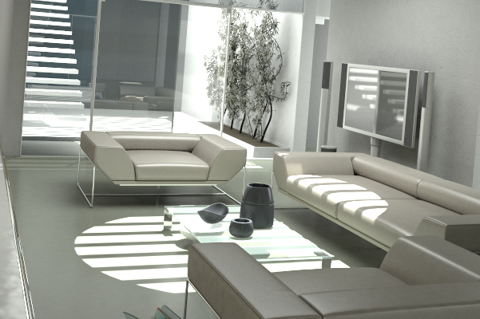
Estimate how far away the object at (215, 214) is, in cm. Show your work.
Endpoints: (202, 219), (227, 207)
Actual size ≈ 21.6 cm
Size in pixels = sqrt((227 - 202)^2 + (219 - 207)^2) = 28 px
Focal length ≈ 710 px
Distance from the camera = focal length * actual size / size in pixels = 710 * 21.6 / 28 = 547.7 cm
